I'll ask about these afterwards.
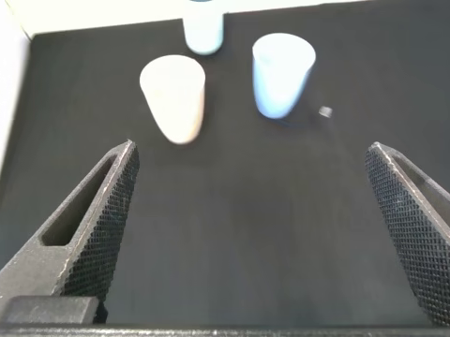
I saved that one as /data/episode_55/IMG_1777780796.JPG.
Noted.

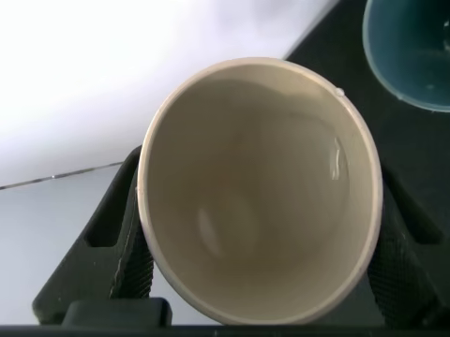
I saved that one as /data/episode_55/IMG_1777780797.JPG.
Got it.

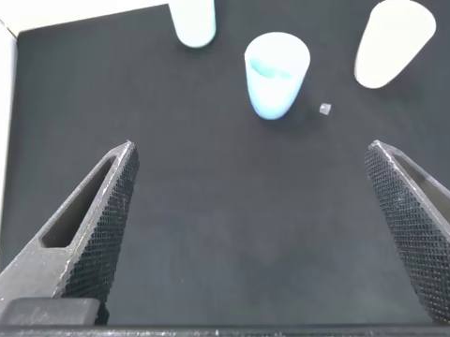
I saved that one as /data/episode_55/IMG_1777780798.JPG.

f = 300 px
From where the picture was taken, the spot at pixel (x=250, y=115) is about 458 millimeters away.
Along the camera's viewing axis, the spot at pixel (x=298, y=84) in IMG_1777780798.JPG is 380 millimeters out.
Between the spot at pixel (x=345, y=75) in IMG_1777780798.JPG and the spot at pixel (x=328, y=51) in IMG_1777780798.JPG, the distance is 53 millimeters.
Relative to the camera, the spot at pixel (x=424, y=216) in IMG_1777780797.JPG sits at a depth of 83 millimeters.
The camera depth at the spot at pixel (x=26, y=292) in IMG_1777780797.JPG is 298 millimeters.
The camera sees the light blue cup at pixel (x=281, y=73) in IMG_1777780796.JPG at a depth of 376 millimeters.
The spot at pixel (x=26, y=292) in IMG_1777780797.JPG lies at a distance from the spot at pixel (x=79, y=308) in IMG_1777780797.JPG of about 306 millimeters.
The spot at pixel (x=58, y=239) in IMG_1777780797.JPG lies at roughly 327 millimeters from the camera.
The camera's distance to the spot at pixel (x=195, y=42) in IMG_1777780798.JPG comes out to 500 millimeters.
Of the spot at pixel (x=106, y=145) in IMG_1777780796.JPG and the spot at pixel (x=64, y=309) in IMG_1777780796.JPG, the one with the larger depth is the spot at pixel (x=106, y=145) in IMG_1777780796.JPG.
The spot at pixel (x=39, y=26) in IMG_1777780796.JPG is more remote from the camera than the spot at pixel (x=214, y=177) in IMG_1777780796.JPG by 159 millimeters.
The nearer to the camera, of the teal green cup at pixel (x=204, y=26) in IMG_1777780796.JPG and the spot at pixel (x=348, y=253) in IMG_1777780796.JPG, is the spot at pixel (x=348, y=253) in IMG_1777780796.JPG.
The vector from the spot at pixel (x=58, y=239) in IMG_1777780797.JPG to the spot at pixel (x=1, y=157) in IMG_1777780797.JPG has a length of 102 millimeters.
